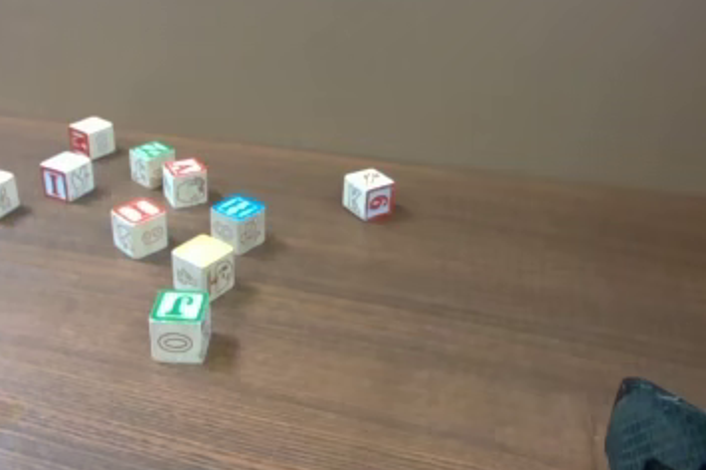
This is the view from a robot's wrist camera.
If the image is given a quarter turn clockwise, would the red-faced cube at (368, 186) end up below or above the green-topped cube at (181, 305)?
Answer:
below
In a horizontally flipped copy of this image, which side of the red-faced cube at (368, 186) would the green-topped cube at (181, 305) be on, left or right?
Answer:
right
